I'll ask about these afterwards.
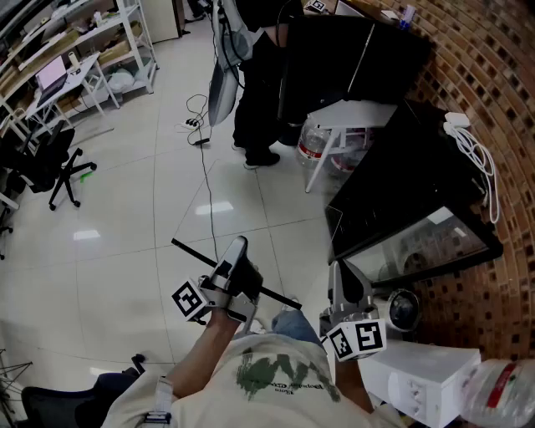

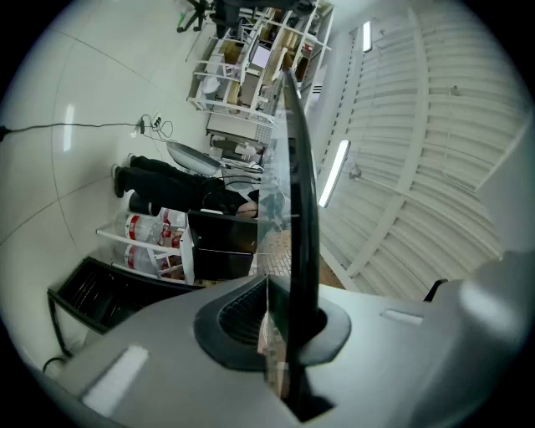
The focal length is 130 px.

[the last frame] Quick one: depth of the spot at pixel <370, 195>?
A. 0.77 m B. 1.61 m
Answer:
B
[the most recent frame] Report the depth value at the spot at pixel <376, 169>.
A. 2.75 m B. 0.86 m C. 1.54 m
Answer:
C
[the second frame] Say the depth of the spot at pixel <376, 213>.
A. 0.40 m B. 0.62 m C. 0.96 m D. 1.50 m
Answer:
D
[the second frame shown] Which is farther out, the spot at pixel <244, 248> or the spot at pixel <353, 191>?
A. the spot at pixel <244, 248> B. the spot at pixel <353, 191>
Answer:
B
